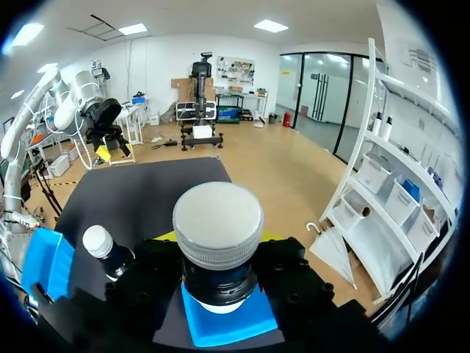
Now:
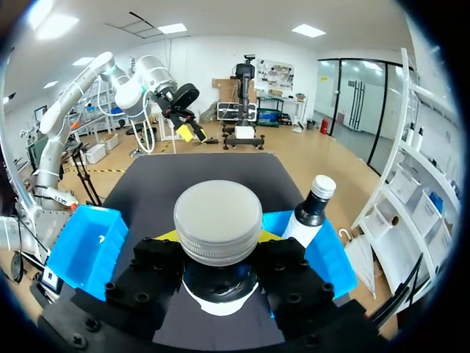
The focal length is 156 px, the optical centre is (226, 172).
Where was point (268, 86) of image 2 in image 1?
[228, 83]
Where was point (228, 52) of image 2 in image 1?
[188, 51]
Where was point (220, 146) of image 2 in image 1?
[179, 148]
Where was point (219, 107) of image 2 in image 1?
[177, 107]
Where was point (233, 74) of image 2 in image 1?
[190, 73]
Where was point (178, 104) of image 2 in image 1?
[102, 121]
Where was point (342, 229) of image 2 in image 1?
[310, 223]
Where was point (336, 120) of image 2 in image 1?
[299, 113]
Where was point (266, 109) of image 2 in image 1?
[226, 106]
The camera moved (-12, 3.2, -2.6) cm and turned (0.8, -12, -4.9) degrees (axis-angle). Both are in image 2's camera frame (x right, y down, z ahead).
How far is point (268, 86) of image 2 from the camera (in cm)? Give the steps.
Match in image 1: (228, 83)
Lens distortion: too large to triangulate
Estimated depth ≈ 374.6 cm
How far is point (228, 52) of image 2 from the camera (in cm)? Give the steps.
Match in image 1: (188, 51)
Lens distortion: too large to triangulate
Estimated depth ≈ 319.7 cm
